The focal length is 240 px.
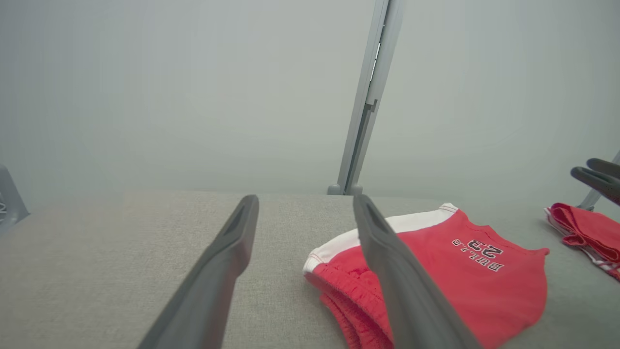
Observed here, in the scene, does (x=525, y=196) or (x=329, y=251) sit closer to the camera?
(x=329, y=251)

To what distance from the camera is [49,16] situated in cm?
43.7

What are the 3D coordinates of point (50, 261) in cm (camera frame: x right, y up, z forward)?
(-26.2, -9.4, 23.0)

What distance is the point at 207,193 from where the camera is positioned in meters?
0.379

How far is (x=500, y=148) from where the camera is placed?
73.2 cm

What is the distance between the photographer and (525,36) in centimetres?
58.7

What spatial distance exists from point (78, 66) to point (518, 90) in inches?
43.24

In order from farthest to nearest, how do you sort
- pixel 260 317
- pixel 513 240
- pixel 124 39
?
pixel 124 39
pixel 513 240
pixel 260 317

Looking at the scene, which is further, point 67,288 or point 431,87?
point 431,87

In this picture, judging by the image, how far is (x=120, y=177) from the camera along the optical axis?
2.095 feet

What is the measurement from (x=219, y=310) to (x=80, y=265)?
0.889ft

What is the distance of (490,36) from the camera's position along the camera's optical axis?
0.585 m

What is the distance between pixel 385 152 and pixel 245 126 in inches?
16.24

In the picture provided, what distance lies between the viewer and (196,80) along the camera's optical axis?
1.811 feet

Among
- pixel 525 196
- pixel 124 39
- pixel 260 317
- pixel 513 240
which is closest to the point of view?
pixel 260 317

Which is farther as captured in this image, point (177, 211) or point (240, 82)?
point (240, 82)

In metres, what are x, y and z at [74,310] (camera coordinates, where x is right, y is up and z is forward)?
(-0.195, -0.117, 0.188)

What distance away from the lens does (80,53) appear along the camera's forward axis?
1.576 ft

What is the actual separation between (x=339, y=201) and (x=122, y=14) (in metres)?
0.568

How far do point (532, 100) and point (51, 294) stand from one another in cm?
103.9

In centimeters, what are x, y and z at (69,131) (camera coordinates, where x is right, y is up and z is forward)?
(-57.3, 9.2, 55.2)

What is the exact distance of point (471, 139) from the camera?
0.716 meters

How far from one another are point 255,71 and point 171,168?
345 mm
